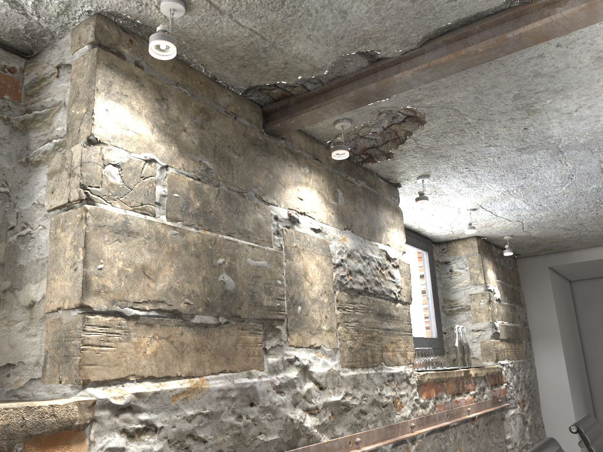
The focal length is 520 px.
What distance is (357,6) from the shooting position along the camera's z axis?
156cm

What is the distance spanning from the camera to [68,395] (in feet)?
4.11

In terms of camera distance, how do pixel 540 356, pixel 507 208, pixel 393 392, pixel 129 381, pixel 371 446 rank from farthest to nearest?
1. pixel 540 356
2. pixel 507 208
3. pixel 393 392
4. pixel 371 446
5. pixel 129 381

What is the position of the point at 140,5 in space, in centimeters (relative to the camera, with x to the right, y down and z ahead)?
(-47, -64, 151)

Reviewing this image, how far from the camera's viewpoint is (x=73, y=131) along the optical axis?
1463mm

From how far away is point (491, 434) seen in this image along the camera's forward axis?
3.74 m

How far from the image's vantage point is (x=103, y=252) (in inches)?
53.6

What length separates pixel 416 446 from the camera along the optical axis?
266cm

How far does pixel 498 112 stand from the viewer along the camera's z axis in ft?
7.44

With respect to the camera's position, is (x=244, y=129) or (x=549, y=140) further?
(x=549, y=140)

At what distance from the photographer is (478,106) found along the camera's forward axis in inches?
86.9

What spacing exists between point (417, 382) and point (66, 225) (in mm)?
2075

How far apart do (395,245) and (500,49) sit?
1457 mm

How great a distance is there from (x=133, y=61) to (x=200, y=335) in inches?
33.8

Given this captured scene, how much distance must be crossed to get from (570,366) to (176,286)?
5053 millimetres

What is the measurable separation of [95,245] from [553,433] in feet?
16.8

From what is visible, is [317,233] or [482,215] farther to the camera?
[482,215]

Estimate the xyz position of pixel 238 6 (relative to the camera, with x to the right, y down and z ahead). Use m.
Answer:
(-0.19, -0.64, 1.53)

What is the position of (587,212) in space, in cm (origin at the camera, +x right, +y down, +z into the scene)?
(213, -10, 390)

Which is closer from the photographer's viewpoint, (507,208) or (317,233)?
(317,233)

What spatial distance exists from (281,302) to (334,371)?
43 centimetres

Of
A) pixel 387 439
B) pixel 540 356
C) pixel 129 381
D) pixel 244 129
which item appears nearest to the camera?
pixel 129 381

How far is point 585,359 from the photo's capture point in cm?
618
